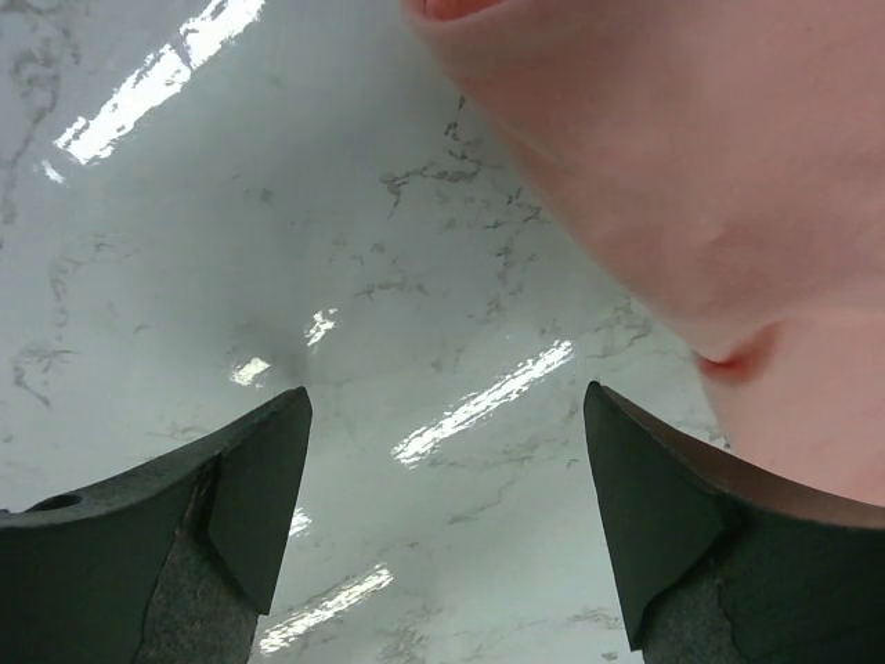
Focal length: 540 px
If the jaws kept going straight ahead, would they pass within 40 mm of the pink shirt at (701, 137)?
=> no
